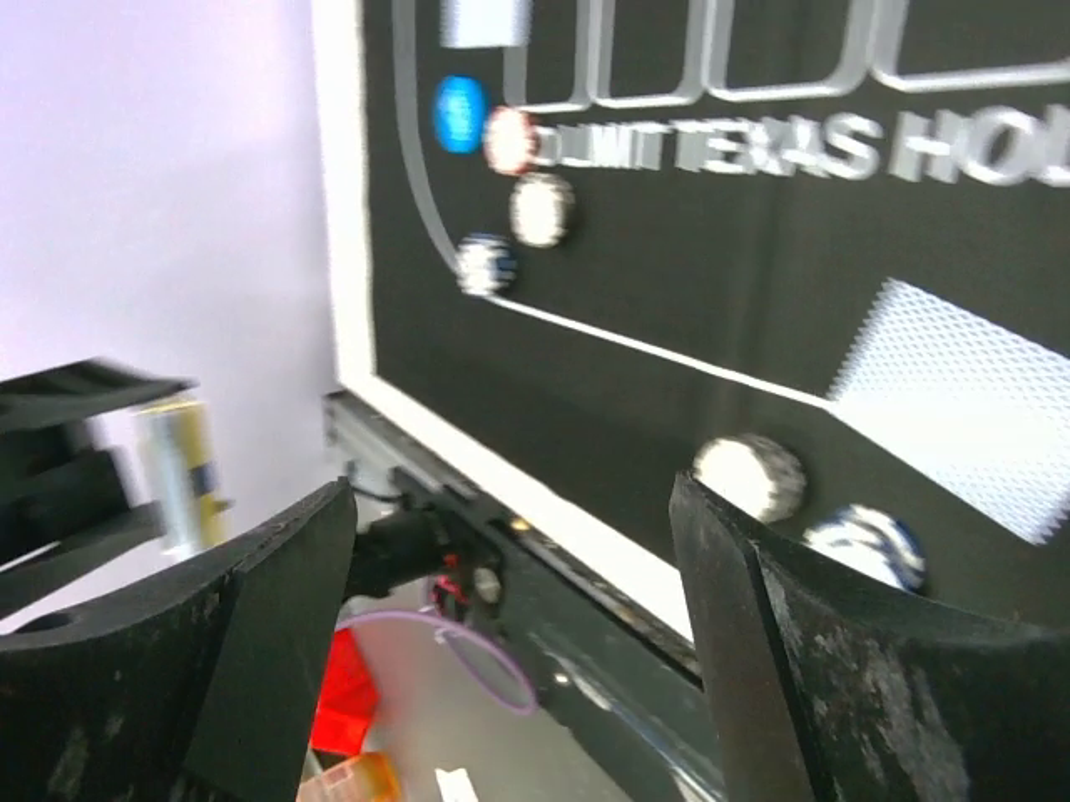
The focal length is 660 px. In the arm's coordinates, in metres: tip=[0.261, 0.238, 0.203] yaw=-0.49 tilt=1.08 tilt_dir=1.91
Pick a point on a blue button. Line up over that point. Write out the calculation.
Blue button: at (462, 99)
Where the gripper would land: (911, 385)
Error right in the image ≈ -0.310 m
Error up in the image ≈ 0.156 m
Image right, in the arm's axes = (cos(yaw), sin(yaw)) = (cos(-0.49), sin(-0.49)) = (0.882, -0.471)
Image up, in the arm's axes = (-sin(yaw), cos(yaw)) = (0.471, 0.882)
Move = error right * image right + error up * image up = -0.310 * (0.882, -0.471) + 0.156 * (0.471, 0.882) = (-0.200, 0.284) m
Target = tip + move = (0.261, 0.238) + (-0.200, 0.284) = (0.061, 0.522) m
Distance to move = sqrt((-0.200)^2 + 0.284^2) = 0.347 m
Lined up already (within 0.02 m)? 0.347 >= 0.02, so no
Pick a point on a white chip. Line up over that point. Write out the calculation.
White chip: at (510, 142)
Where the gripper would land: (911, 385)
Error right in the image ≈ -0.249 m
Error up in the image ≈ 0.119 m
Image right, in the arm's axes = (cos(yaw), sin(yaw)) = (cos(-0.49), sin(-0.49)) = (0.882, -0.471)
Image up, in the arm's axes = (-sin(yaw), cos(yaw)) = (0.471, 0.882)
Move = error right * image right + error up * image up = -0.249 * (0.882, -0.471) + 0.119 * (0.471, 0.882) = (-0.164, 0.222) m
Target = tip + move = (0.261, 0.238) + (-0.164, 0.222) = (0.097, 0.460) m
Distance to move = sqrt((-0.164)^2 + 0.222^2) = 0.276 m
Lined up already (within 0.02 m)? 0.276 >= 0.02, so no
